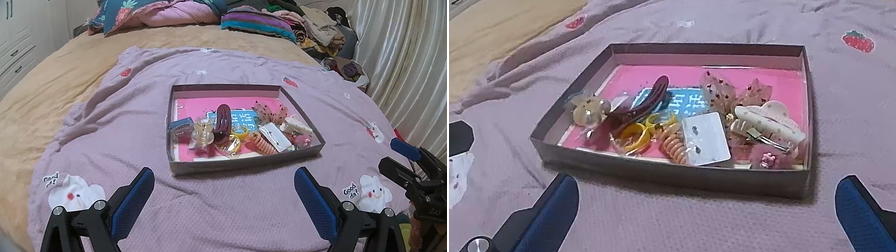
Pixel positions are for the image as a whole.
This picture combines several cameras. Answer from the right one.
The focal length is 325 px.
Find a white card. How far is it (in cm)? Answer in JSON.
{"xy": [707, 147], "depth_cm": 31.4}
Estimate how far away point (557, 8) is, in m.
0.85
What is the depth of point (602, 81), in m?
0.48
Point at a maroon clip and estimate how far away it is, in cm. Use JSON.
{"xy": [641, 107], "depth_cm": 38.1}
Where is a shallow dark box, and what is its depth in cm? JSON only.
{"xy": [673, 173], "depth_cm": 29.2}
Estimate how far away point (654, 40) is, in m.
0.56
